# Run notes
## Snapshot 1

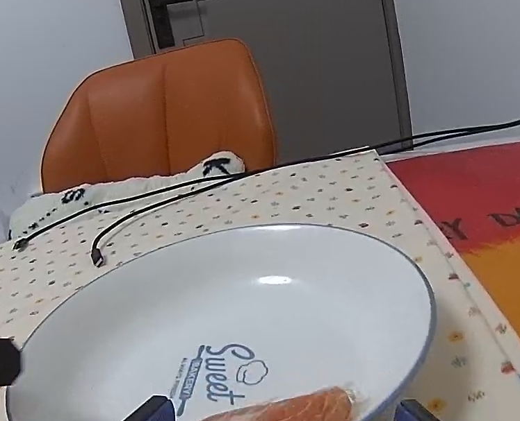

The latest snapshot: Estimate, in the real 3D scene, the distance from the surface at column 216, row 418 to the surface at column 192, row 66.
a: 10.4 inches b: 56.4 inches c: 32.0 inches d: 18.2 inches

c

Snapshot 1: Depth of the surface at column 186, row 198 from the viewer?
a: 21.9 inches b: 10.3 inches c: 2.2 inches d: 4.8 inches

a

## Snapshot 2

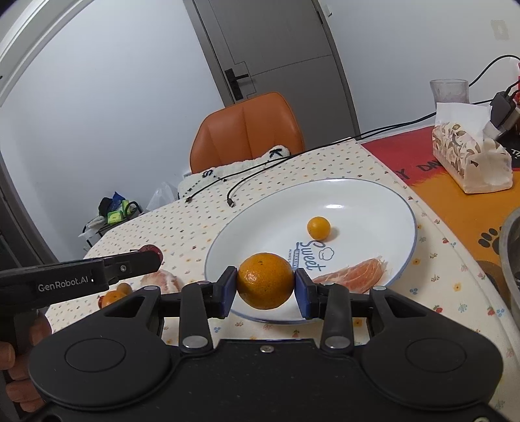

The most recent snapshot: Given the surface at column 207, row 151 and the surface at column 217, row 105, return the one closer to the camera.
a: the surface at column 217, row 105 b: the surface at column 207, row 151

b

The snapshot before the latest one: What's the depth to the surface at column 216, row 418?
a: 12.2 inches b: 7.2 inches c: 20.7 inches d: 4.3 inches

b

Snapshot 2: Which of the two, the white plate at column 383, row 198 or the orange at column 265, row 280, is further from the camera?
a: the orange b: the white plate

b

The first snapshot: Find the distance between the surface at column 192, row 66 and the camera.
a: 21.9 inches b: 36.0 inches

b

